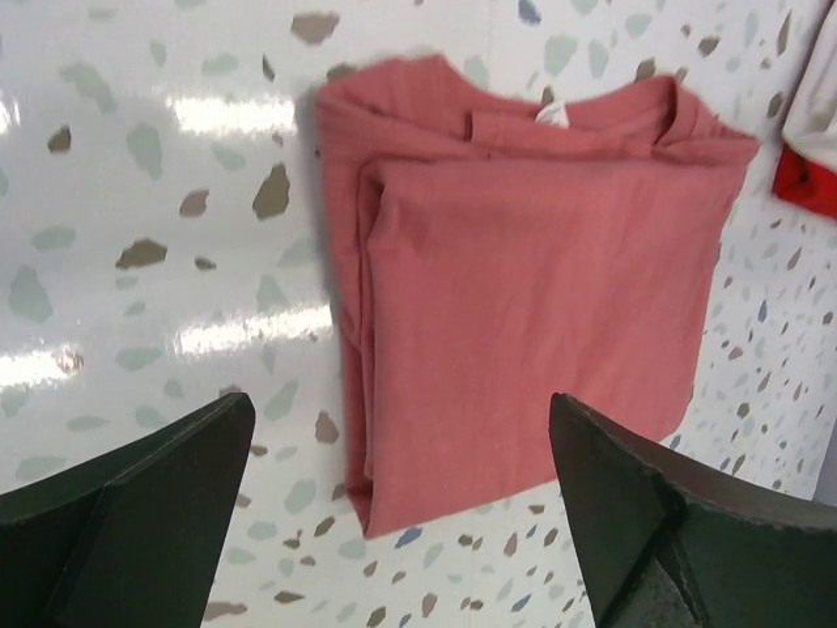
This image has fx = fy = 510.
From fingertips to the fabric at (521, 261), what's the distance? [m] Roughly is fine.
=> roughly 0.13 meters
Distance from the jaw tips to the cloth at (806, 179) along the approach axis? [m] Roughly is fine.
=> 0.25 meters or so.
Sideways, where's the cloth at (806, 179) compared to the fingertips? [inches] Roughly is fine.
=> It's 12 inches to the right.
